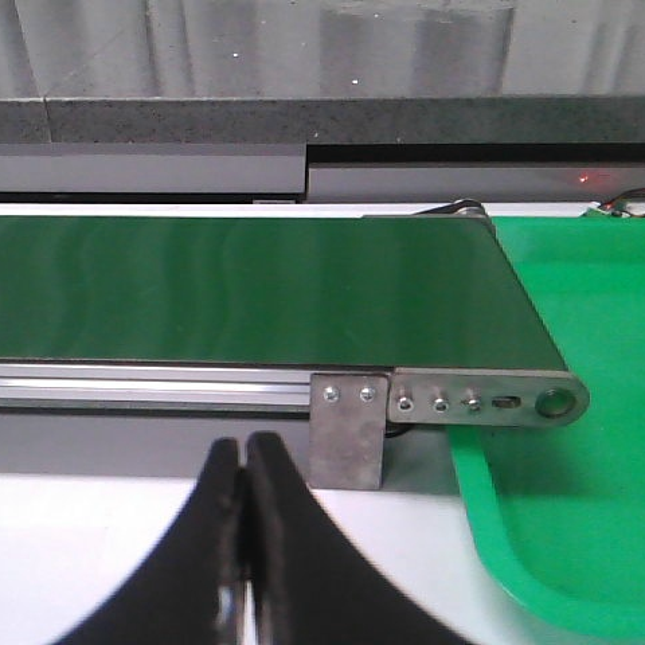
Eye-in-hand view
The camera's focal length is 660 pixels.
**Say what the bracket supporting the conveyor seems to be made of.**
It seems to be made of metal.

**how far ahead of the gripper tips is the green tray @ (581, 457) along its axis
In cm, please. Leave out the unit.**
18.1

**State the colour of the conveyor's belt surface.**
The belt surface is dark green.

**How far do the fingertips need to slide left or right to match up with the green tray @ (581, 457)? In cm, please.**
16.1 right

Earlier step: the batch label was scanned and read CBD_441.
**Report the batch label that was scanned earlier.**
The scanned batch label was CBD_441.

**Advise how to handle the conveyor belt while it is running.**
Keep the gripper clear of the rollers.

